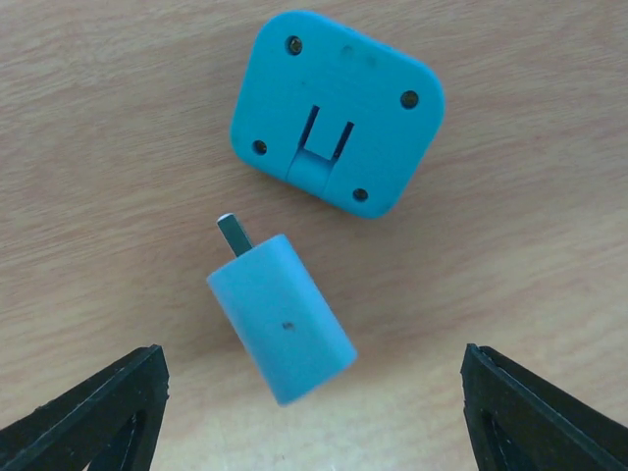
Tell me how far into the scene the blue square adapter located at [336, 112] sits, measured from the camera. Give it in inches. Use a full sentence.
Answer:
From where the picture was taken, the blue square adapter located at [336, 112] is about 4.9 inches away.
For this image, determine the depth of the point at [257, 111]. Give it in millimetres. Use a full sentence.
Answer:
The point at [257, 111] lies at roughly 129 millimetres from the camera.
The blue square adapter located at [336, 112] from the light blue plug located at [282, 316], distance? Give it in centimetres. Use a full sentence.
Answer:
The distance separating the blue square adapter located at [336, 112] and the light blue plug located at [282, 316] is roughly 6.6 centimetres.
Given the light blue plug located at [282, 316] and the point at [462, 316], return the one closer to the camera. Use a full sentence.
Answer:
Looking at the light blue plug located at [282, 316] and the point at [462, 316], the camera sits closer to the light blue plug located at [282, 316].
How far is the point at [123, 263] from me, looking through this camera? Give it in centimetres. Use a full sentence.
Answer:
Relative to the camera, the point at [123, 263] sits at a depth of 14.5 centimetres.
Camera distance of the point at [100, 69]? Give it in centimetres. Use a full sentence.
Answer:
The point at [100, 69] lies at roughly 15.5 centimetres from the camera.
